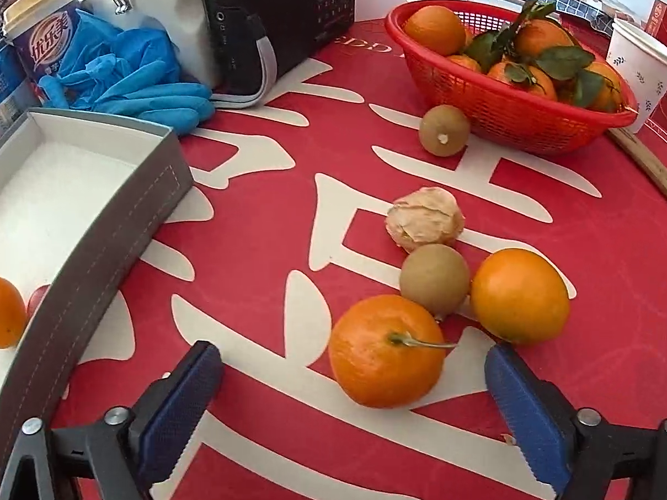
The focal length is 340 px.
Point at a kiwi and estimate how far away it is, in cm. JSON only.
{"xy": [436, 279], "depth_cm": 10.7}
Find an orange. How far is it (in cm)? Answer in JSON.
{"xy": [377, 371], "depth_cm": 8.6}
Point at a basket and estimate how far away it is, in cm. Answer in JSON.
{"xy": [509, 117], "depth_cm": 14.5}
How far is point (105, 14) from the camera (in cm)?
16.4
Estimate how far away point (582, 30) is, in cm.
82.7
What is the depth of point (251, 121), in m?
0.191
